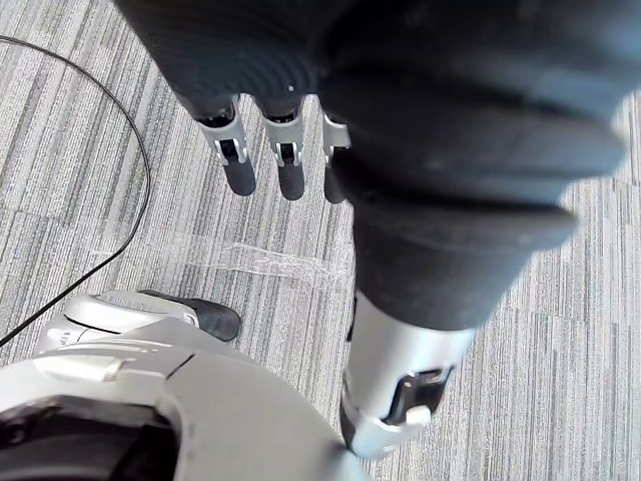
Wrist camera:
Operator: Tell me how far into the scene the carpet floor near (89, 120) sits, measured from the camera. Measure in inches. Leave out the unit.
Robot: 21.2
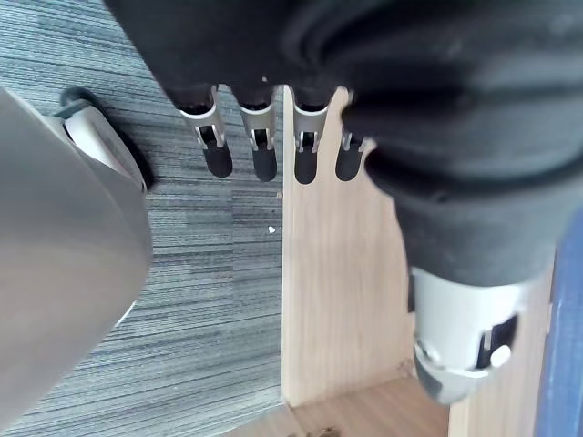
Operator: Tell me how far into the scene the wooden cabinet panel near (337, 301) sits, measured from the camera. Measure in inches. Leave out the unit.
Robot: 25.7
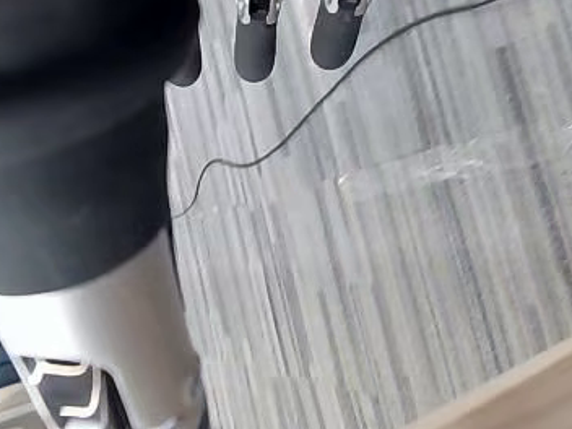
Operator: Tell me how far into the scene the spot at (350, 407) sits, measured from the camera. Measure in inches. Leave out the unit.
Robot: 44.6
